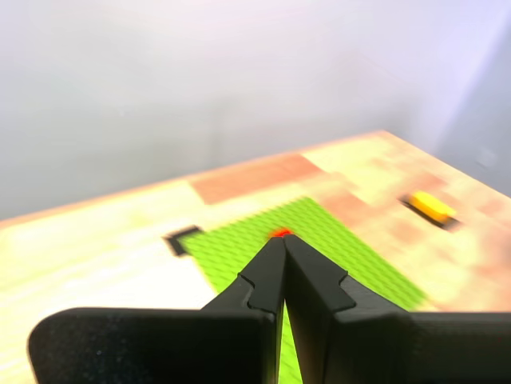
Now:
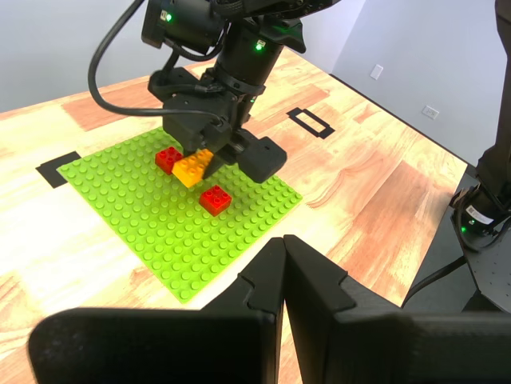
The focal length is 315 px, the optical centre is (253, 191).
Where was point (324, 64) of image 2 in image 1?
[423, 150]
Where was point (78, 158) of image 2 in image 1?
[197, 230]
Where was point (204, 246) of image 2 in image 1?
hidden
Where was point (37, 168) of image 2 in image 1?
[162, 237]
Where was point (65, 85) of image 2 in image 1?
[182, 164]
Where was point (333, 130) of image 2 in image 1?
[455, 221]
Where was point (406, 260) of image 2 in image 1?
out of view
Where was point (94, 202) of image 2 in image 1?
[210, 275]
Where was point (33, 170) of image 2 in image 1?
[158, 238]
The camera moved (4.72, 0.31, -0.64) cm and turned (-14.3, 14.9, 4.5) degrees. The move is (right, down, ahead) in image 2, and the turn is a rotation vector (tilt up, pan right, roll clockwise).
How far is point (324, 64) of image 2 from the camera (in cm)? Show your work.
Match in image 1: (423, 150)
Lens distortion: small
With the camera's turn undone = (423, 150) rotated by (14.3, -14.9, -4.5) degrees = (329, 64)
Disparity in x = 329 - 324 = 5 px, too small to triangulate
Depth ~ 259.2 cm
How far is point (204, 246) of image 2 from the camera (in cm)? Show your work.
Match in image 1: hidden, so can't triangulate
Depth ~ 39.6 cm
